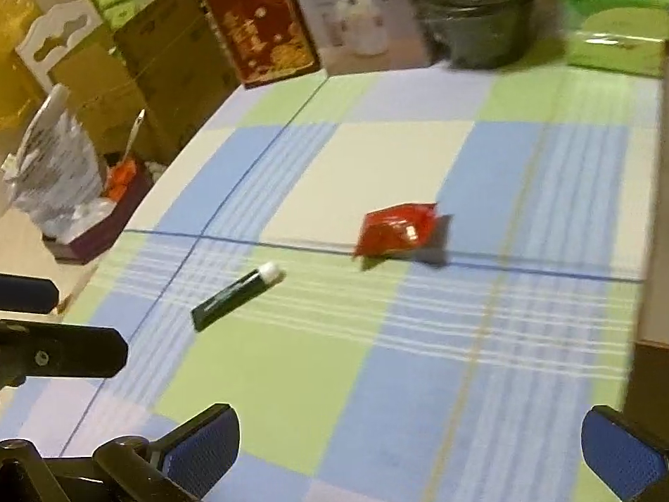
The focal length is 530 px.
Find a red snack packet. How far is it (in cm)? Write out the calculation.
Pixel: (406, 226)
Endpoints: (358, 238), (436, 220)
Apparent span = √((436 − 358)² + (238 − 220)²) = 80 px
Real span ≈ 5.8 cm
Distance from the camera = focal length × real span ÷ apparent span = 530 × 5.8 ÷ 80 = 38.4 cm
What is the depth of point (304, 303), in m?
0.386
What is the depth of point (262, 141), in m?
0.551
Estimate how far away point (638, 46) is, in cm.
43.9
